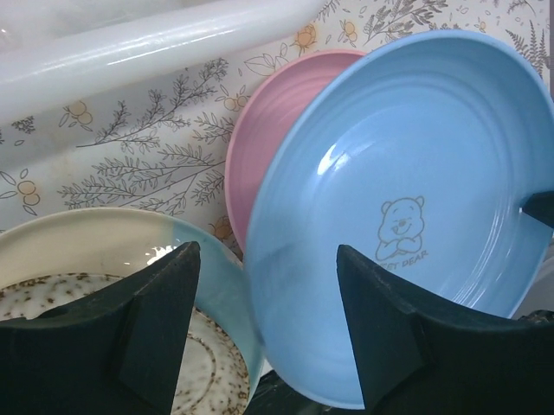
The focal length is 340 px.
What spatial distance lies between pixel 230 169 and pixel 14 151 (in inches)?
5.35

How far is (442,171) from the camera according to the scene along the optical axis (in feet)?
0.63

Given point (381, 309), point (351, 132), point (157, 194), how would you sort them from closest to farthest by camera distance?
point (381, 309) → point (351, 132) → point (157, 194)

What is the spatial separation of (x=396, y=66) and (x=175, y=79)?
0.519ft

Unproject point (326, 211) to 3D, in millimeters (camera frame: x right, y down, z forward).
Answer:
(28, 0, 169)

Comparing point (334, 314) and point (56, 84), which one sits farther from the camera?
point (334, 314)

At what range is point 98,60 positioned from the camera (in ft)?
0.37

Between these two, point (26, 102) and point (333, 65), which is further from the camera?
point (333, 65)

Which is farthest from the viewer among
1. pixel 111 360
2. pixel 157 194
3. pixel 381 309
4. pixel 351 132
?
pixel 157 194

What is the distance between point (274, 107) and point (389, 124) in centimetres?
10.9

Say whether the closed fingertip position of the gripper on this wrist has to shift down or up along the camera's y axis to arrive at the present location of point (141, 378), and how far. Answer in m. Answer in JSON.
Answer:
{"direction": "down", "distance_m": 0.025}

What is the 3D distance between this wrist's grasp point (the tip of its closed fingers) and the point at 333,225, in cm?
4.2

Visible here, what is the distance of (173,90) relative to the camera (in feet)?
0.80

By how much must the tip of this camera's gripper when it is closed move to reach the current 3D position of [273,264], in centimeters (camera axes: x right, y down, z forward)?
(0.3, 0.6, 0.6)

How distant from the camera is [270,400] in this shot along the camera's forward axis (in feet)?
1.10

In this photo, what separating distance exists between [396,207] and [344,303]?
7.5 cm

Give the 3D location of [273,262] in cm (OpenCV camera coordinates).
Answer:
(0.2, 2.4, 15.5)

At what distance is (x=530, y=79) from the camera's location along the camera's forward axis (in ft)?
0.54

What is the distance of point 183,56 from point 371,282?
4.11 inches

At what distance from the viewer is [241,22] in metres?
0.13

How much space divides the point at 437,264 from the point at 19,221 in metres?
0.27

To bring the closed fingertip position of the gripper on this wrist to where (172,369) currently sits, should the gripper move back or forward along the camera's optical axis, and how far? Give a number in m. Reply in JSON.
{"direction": "back", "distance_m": 0.036}

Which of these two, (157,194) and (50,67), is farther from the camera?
(157,194)

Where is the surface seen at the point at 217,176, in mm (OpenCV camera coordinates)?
(-41, -27, 268)

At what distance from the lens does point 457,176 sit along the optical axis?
0.20 m

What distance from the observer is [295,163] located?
0.15 metres

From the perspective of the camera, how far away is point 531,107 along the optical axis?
0.18 metres
